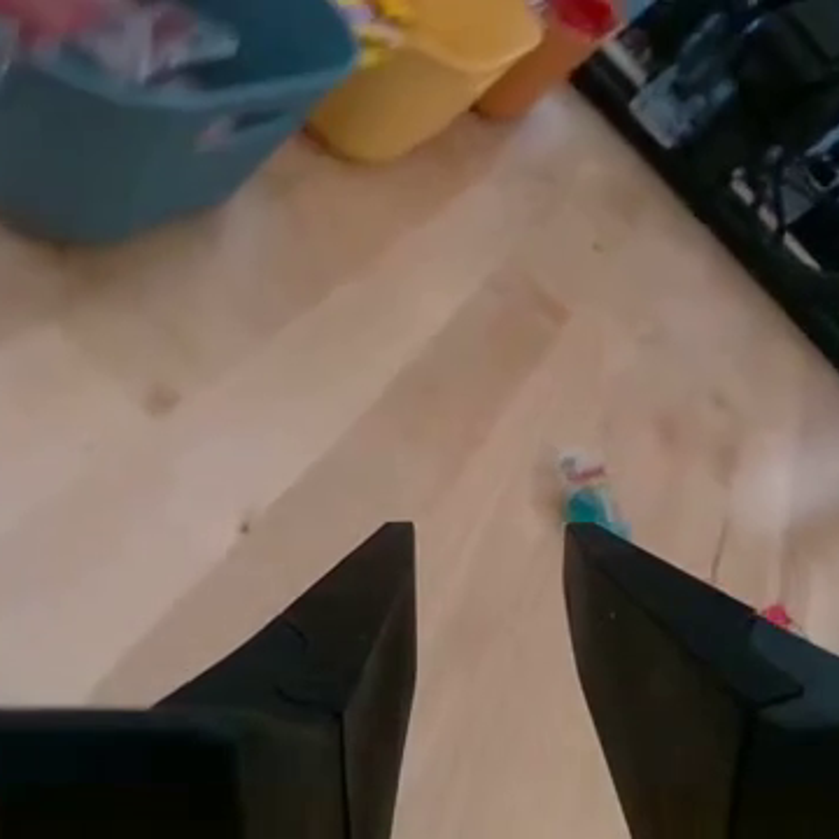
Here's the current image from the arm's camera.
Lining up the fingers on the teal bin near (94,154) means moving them 10 cm to the left and 6 cm up.
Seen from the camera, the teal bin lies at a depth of 22 cm.
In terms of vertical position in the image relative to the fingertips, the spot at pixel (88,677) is further down.
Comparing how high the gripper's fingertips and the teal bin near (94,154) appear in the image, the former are lower.
